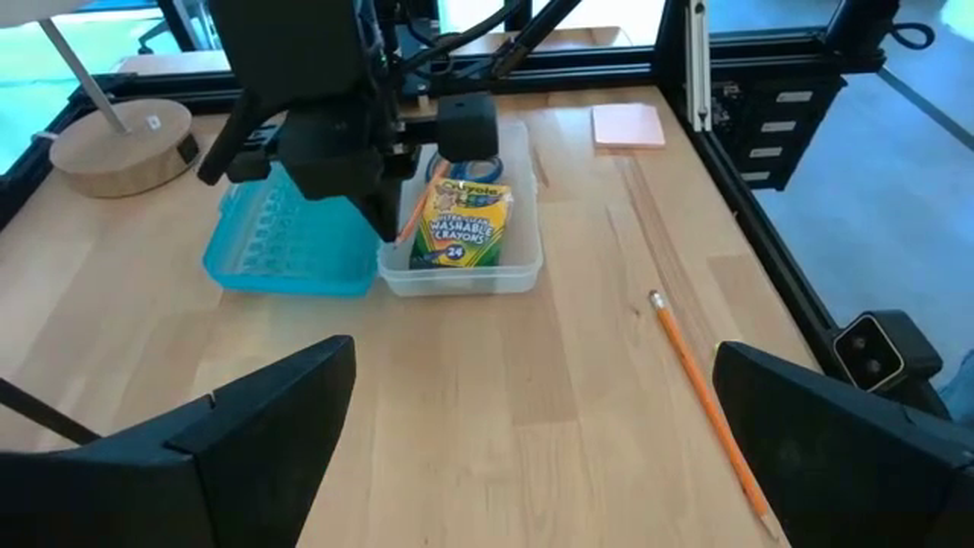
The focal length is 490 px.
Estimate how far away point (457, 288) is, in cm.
40.1
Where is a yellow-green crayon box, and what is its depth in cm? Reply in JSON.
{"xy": [467, 206], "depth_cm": 42.9}
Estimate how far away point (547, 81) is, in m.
0.619
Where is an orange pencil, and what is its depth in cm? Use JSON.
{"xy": [674, 334], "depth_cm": 38.0}
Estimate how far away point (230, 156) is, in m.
0.308
